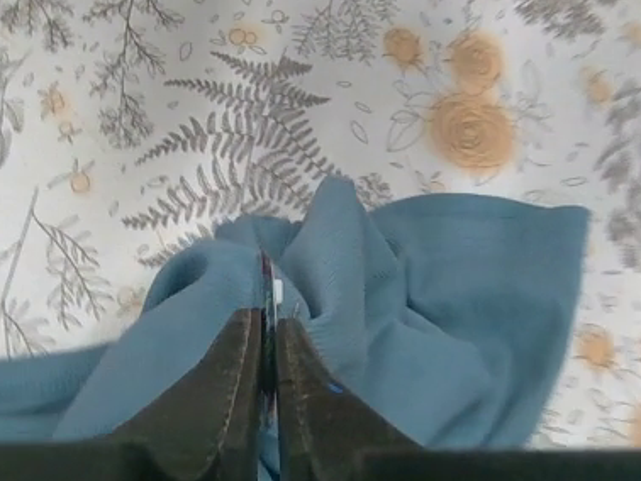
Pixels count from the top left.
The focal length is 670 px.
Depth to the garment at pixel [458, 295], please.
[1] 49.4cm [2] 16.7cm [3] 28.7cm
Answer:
3
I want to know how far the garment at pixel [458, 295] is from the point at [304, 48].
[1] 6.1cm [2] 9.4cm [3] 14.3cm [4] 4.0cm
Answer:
3
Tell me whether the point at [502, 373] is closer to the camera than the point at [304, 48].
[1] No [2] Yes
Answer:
2
